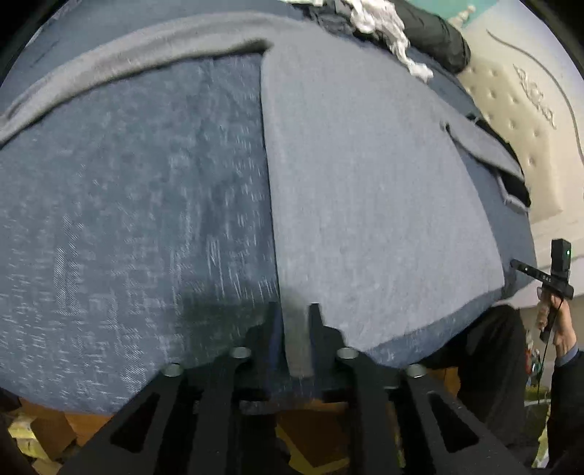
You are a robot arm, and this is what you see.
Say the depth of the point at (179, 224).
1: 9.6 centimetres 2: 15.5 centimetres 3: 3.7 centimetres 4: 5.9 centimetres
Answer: 2
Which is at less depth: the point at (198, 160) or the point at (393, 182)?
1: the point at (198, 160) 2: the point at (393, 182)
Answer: 1
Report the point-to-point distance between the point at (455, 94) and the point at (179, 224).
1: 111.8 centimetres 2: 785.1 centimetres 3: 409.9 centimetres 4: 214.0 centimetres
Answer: 1
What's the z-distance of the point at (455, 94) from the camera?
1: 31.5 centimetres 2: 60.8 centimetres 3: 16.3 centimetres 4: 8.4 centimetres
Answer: 2
